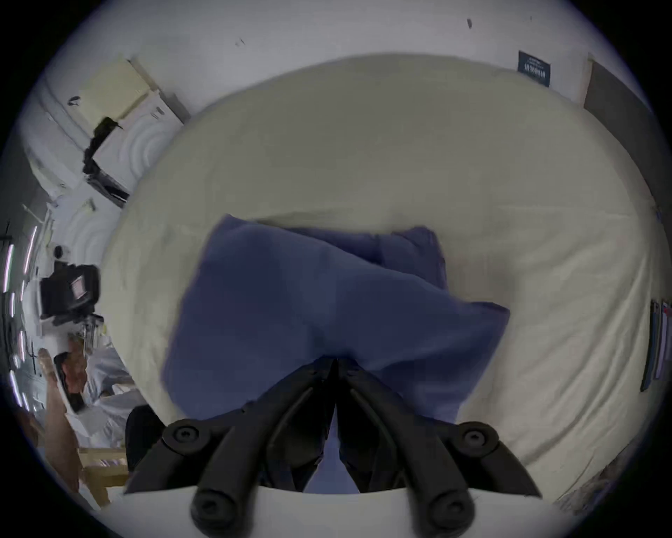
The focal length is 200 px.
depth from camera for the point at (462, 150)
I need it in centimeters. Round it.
15 cm
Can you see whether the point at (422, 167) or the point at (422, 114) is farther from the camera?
the point at (422, 114)
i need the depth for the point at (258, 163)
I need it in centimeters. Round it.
22 cm
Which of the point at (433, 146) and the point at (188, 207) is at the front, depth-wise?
the point at (433, 146)
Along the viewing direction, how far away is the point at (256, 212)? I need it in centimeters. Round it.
18 cm
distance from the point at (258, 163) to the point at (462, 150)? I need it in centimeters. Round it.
24 cm
